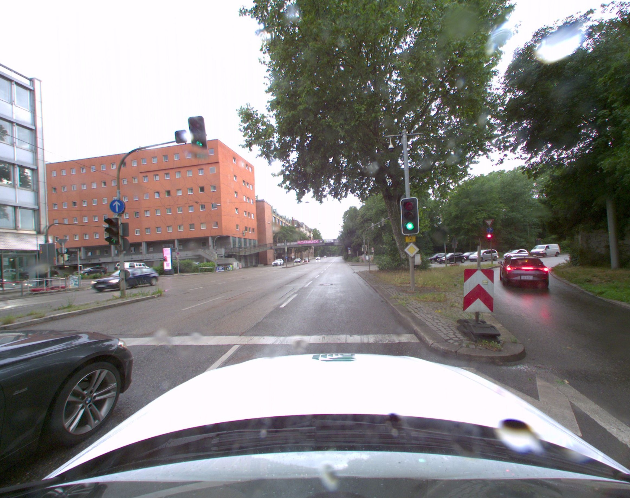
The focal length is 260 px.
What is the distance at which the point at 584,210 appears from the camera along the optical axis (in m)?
17.6

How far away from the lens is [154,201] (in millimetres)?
61514

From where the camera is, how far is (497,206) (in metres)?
50.7

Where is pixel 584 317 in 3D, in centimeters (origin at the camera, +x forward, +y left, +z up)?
(615, -675, -169)

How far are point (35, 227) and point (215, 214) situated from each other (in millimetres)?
33924

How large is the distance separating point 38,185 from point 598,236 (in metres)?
44.9

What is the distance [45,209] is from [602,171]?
37507 mm

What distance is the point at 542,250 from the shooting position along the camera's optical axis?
38.5 metres

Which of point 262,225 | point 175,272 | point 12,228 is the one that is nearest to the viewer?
point 12,228

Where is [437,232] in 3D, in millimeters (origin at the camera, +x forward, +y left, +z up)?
(62841, -30148, 3899)

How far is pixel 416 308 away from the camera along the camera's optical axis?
6.52m

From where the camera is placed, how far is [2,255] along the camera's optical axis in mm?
22163

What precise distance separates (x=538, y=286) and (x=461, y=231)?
4948 cm

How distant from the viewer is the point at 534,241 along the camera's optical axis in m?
54.6

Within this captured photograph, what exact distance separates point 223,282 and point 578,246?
2591 cm

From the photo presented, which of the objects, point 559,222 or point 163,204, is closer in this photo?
point 559,222

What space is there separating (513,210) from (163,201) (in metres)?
79.0

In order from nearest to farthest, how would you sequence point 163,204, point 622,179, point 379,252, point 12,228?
point 622,179 → point 12,228 → point 379,252 → point 163,204

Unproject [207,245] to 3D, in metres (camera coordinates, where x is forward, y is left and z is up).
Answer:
(61.84, 24.34, 0.78)

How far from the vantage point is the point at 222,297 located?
35.8ft

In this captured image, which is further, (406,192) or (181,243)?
(181,243)

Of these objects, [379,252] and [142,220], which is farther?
[142,220]

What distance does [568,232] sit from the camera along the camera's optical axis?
18.8m
